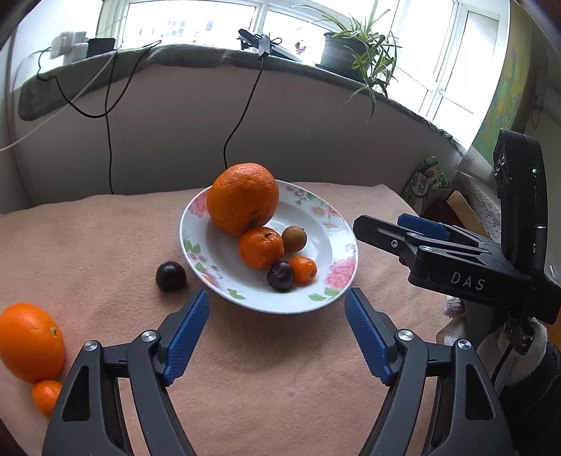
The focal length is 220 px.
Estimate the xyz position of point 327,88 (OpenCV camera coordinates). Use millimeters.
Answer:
(99, -293, 391)

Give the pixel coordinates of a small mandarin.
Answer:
(45, 396)

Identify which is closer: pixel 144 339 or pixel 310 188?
pixel 144 339

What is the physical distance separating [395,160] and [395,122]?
0.479ft

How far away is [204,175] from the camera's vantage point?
0.415 m

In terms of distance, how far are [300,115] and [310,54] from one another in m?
0.834

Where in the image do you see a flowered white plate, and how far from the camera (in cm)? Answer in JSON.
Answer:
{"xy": [338, 245], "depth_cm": 23.3}

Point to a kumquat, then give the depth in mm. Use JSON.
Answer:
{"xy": [304, 269], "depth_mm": 195}

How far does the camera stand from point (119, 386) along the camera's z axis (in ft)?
0.318

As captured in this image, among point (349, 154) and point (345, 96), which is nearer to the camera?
point (345, 96)

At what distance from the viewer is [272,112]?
0.385m

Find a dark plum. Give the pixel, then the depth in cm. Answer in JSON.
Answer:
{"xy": [280, 276], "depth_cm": 18.4}

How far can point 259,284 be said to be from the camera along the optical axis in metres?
0.196

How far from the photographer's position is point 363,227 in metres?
0.149

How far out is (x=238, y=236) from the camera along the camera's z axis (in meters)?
0.215

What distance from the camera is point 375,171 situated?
627 mm

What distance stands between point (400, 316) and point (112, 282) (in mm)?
295

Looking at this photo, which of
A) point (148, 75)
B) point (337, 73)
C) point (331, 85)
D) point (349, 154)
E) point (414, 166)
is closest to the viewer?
point (148, 75)

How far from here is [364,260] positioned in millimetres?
261

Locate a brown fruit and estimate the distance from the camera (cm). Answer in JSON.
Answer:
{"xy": [293, 239], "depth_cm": 22.3}

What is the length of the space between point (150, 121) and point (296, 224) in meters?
0.301

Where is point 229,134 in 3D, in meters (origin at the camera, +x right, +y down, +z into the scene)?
(-0.094, -0.176, 0.380)
